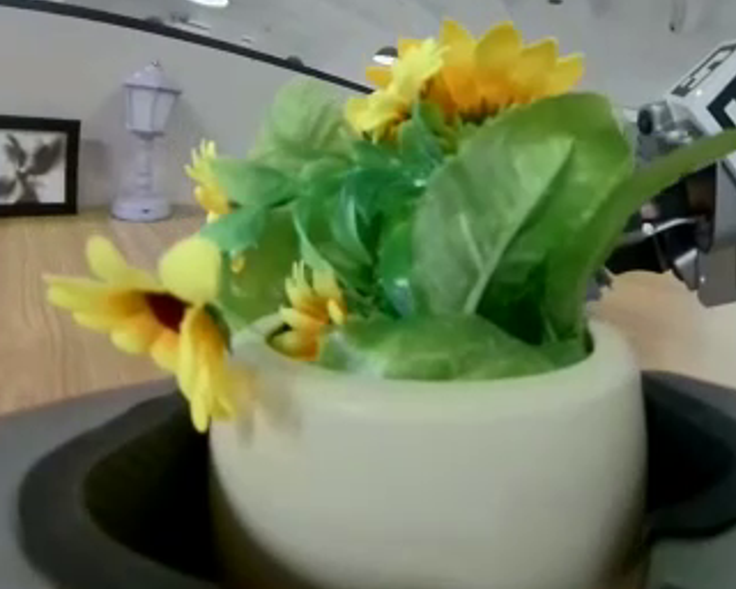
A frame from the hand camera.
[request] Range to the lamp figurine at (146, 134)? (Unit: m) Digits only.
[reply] 0.37
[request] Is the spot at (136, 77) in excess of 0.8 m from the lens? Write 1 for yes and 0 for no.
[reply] 0
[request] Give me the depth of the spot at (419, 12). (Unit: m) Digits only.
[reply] 4.60
